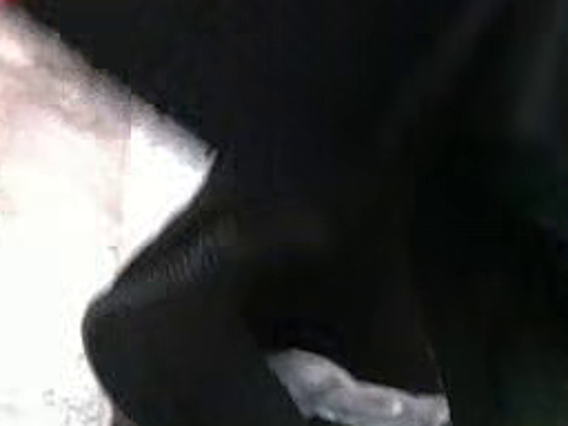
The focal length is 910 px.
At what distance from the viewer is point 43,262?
0.826m

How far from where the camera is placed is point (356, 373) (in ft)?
0.395

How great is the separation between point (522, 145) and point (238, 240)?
0.032 metres

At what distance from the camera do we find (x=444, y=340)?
91mm

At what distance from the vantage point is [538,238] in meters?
0.078

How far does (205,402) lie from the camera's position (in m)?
0.115

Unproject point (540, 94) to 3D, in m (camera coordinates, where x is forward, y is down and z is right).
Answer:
(0.095, -0.012, 0.025)

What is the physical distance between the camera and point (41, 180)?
86.1cm

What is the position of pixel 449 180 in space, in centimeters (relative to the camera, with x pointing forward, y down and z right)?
(8.8, -0.3, 1.5)

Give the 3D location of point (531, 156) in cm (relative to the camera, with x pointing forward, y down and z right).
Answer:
(8.7, -0.5, 2.2)

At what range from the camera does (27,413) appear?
75.9 cm

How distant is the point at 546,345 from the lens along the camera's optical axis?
0.075m

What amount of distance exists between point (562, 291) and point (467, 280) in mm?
13

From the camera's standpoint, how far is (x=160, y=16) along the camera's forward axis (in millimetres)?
66
